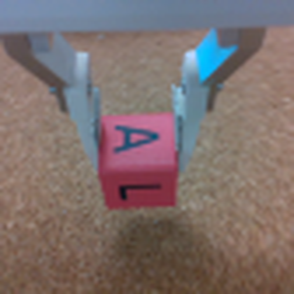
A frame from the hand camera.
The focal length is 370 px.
**Question:** Would the pink block at column 138, row 162 go between two walls 22 mm apart? Yes or no?
**Answer:** no

**Question:** Depth of the pink block at column 138, row 162 from the viewer? Reply in plain English.
**Answer:** The distance from the camera to the pink block at column 138, row 162 is 172 mm.

